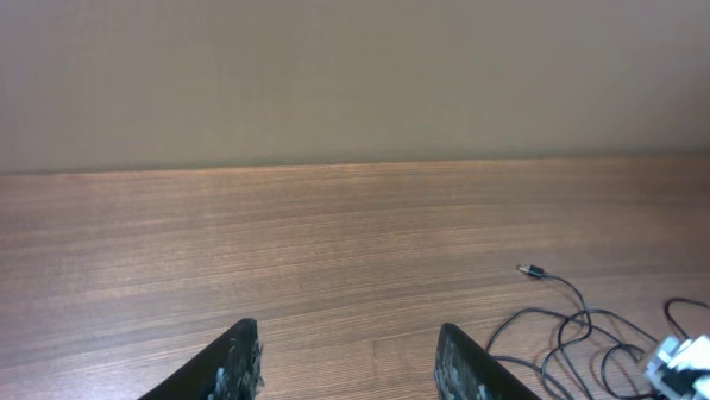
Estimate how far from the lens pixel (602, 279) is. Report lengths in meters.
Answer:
It's 0.528 meters away.
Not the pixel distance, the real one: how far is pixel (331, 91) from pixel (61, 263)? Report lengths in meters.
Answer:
Approximately 0.393 meters.
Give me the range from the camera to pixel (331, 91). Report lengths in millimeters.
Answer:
Depth: 520 millimeters.
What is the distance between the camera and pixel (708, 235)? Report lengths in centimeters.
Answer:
That's 60.6 centimeters.
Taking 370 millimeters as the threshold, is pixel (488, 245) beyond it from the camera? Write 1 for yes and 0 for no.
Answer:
1
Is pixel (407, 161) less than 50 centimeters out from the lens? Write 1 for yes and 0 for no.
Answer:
0
